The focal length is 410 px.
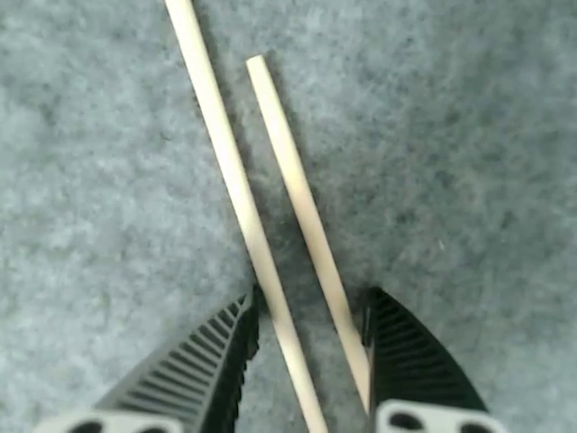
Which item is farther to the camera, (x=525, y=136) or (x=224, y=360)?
(x=525, y=136)

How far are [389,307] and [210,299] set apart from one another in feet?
0.170

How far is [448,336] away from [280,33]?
10.4 centimetres

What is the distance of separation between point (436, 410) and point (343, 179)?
62mm

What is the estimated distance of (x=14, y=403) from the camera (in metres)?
0.130

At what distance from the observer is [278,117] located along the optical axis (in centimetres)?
10.6

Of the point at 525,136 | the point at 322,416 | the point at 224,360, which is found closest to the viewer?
the point at 224,360

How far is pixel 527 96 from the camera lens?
0.110 metres

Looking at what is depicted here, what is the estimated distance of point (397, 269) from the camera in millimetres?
123

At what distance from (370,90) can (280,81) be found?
23mm

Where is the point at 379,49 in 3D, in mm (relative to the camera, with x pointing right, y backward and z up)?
(23, -104, 42)

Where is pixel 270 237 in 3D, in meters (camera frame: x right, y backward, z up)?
(-0.005, -0.117, -0.006)

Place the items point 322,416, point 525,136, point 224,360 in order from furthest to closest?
point 322,416, point 525,136, point 224,360

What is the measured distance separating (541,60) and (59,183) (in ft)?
0.431

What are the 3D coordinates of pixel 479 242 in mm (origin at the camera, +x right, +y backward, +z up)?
(57, -122, -8)

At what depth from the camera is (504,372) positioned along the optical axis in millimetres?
138

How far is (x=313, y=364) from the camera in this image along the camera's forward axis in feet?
0.433

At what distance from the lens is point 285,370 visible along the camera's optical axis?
13.2cm

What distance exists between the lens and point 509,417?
0.145m

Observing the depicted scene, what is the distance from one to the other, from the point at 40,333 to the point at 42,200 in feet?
0.137

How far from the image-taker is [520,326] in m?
0.133

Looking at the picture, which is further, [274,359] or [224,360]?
[274,359]
